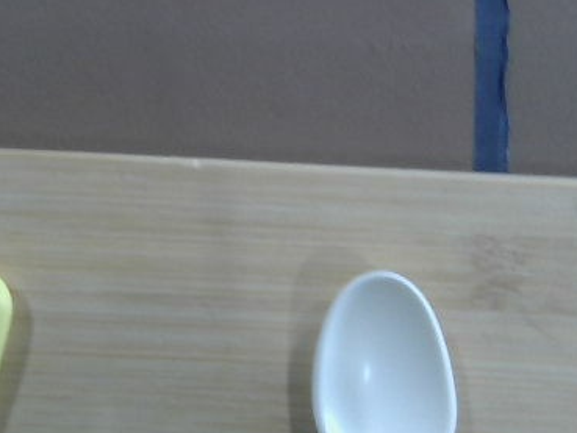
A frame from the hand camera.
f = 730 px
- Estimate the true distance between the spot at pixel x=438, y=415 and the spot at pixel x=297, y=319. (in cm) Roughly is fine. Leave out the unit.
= 4
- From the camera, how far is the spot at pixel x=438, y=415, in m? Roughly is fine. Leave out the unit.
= 0.18
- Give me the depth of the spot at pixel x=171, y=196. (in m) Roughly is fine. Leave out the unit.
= 0.18
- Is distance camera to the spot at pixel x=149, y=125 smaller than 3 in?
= no
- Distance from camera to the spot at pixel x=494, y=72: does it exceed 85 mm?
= yes
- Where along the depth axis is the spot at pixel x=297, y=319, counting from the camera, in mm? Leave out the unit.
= 185
